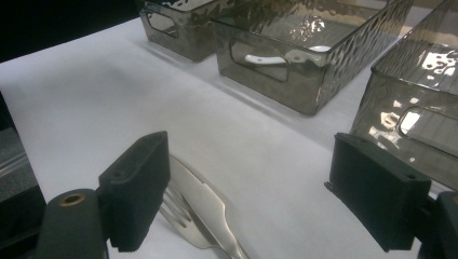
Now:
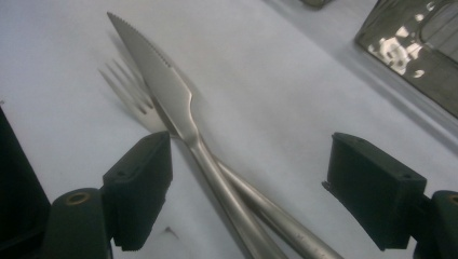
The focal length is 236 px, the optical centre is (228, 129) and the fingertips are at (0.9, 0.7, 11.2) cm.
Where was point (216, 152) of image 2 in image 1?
[254, 257]
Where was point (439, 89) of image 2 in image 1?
[435, 169]
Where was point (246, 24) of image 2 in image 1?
[258, 135]
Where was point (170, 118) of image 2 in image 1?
[209, 229]
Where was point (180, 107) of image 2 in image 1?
[217, 218]
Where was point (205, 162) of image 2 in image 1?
out of view
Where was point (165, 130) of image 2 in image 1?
[204, 240]
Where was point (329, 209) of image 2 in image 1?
out of view
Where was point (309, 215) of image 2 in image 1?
out of view
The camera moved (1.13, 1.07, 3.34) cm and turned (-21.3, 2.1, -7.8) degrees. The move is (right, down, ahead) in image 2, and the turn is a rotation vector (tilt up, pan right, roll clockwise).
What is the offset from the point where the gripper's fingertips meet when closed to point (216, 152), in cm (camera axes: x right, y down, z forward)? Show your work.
In image 1: (254, 257)
Lens distortion: small
Corrected for the turn = (254, 257) rotated by (21.3, -2.1, 7.8) degrees = (233, 160)
Shift in x = 233 − 216 = 17 px
Pixels from centre = 233 − 228 = 5 px
Depth = (focal length × move right − pixels from centre × move ahead) ÷ shift = (236 × 1.13 − 5 × 3.34) ÷ 17 = (266.68 − 16.7) ÷ 17 = 249.98 ÷ 17 = 14.7 cm
Right of the camera = (x − centre x) × depth ÷ focal length = (216 − 228) × 14.7 ÷ 236 = -0.7 cm
Down from the camera = (y − centre y) × depth ÷ focal length = (152 − 129) × 14.7 ÷ 236 = 1.4 cm
Offset = (right, down, depth) − fingertips = (-0.7, 1.4, 14.7) − (0.9, 0.7, 11.2) = (-1.6, 0.7, 3.5) cm
If I closed now, would that point be between the fingertips? no
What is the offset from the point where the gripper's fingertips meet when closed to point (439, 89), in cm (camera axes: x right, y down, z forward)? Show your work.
In image 1: (435, 169)
Lens distortion: small
Corrected for the turn = (435, 169) rotated by (21.3, -2.1, 7.8) degrees = (416, 107)
Shift in x = 416 − 439 = -23 px
Pixels from centre = 416 − 228 = 188 px
Depth = (focal length × move right − pixels from centre × move ahead) ÷ shift = (236 × 1.13 − 188 × 3.34) ÷ (-23) = (266.68 − 627.92) ÷ (-23) = -361.24 ÷ (-23) = 15.7 cm
Right of the camera ≈ 14.2 cm
Down from the camera ≈ -2.7 cm
Offset = (right, down, depth) − fingertips = (14.2, -2.7, 15.7) − (0.9, 0.7, 11.2) = (13.3, -3.4, 4.5) cm
If I closed now, would that point be between the fingertips? no
